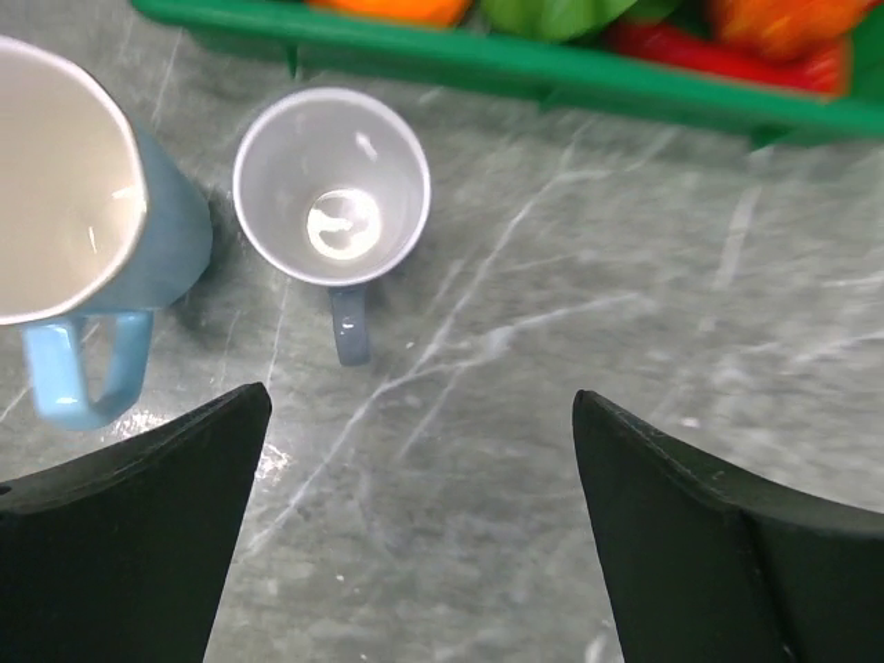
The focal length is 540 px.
Q: How far from the tips of my gripper is the green crate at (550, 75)?
A: 15.9 centimetres
Q: How far must the end effector move forward until its tips are level with the mug at (105, 228)?
A: 10.8 centimetres
Q: What's the horizontal offset of the mug at (105, 228) from the tool tip in this view?
A: 14.7 centimetres left
